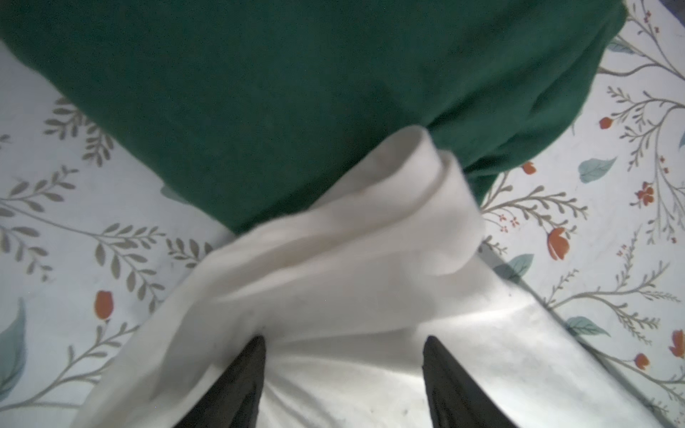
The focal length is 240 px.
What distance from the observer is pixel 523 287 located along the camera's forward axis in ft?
0.41

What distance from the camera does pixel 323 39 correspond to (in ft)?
0.23

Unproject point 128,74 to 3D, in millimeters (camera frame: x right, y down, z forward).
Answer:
(-59, -36, 66)

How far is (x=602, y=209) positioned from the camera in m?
0.14

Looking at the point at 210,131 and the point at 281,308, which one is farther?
the point at 281,308

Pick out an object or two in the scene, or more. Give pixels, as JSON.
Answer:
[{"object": "dark green t-shirt", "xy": [296, 93]}]

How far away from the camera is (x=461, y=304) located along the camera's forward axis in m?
0.11

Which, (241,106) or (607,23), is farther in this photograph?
(607,23)

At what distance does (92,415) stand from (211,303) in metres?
0.05

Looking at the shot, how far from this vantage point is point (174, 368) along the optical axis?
0.09 m

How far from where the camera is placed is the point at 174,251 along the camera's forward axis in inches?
3.73

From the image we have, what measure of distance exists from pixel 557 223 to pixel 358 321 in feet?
0.40

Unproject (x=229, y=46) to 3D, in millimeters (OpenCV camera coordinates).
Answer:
(-31, -42, 65)

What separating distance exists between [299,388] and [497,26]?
0.14 m

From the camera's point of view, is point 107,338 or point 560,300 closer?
point 107,338

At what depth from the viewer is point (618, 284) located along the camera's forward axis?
0.14 meters

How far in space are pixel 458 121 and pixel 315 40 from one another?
5.4cm

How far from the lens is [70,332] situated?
87mm
